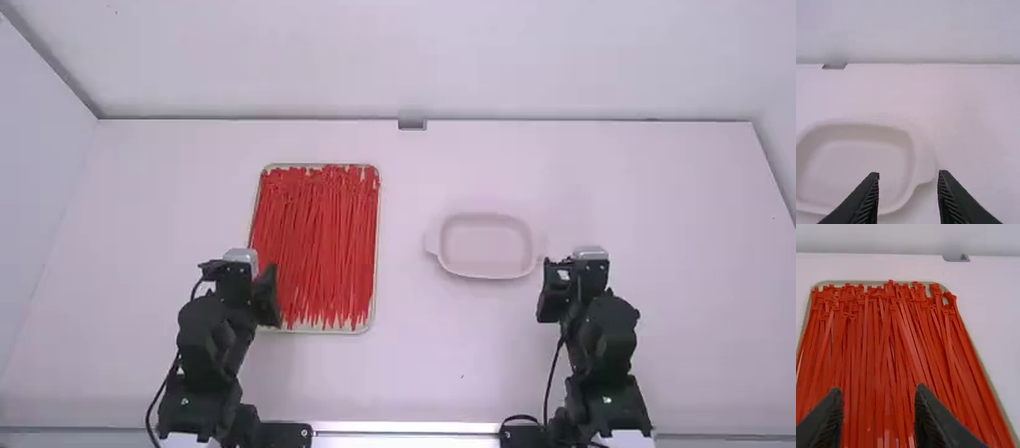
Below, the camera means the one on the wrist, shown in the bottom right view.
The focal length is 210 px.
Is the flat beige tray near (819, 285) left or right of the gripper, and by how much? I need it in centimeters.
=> left 11.2
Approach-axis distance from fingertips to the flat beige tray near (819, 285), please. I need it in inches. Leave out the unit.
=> 12.8
